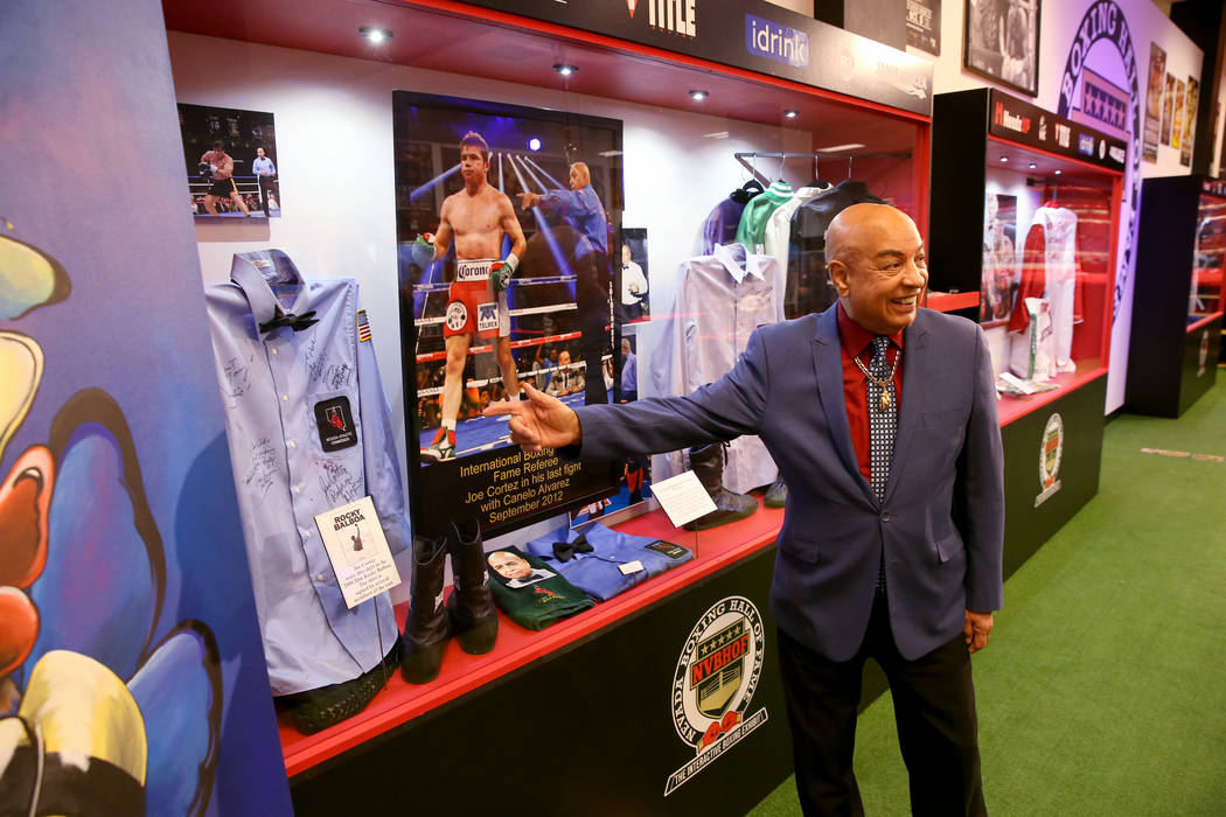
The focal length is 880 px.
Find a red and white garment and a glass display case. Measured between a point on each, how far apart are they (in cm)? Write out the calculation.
Red and white garment: pixel (1050, 283), depth ≈ 454.3 cm
Glass display case: pixel (1032, 287), depth ≈ 439.2 cm
Difference across the image ≈ 16.4 cm
Depth difference = 454.3 − 439.2 = 15.1 cm
Straight-line distance = √(difference across the image² + depth difference²) = √(16.4² + 15.1²) = 22.3 cm
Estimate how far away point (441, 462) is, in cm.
178.2
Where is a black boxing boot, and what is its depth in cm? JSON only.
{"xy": [425, 613], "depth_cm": 172.8}
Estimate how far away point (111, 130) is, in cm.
102.6
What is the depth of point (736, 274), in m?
2.533
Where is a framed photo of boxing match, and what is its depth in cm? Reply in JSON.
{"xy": [503, 297], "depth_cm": 182.3}
